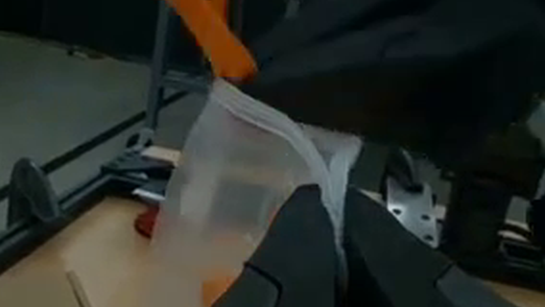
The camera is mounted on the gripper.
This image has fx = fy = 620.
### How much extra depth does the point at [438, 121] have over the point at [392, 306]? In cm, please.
10.4 cm

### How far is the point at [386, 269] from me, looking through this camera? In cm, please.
7.5 cm

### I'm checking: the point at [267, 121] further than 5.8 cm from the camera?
yes

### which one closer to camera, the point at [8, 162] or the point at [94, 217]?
the point at [94, 217]

